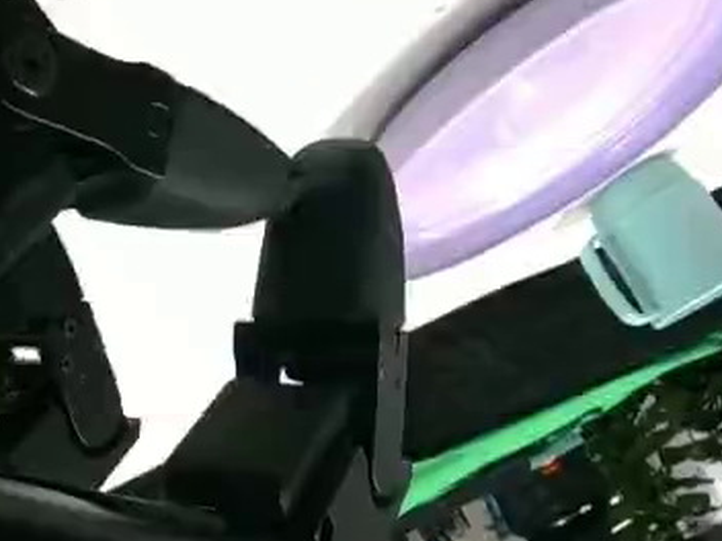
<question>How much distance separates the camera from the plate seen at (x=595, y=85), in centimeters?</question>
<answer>Its depth is about 35.8cm.</answer>
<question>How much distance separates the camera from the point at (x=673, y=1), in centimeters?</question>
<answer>Its depth is about 31.1cm.</answer>
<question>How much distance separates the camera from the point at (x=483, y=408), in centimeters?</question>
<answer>Its depth is about 94.9cm.</answer>
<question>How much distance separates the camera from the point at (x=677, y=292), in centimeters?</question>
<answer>Its depth is about 51.6cm.</answer>
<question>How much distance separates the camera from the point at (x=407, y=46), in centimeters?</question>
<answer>Its depth is about 25.5cm.</answer>
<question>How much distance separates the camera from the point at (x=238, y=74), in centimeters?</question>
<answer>Its depth is about 22.2cm.</answer>
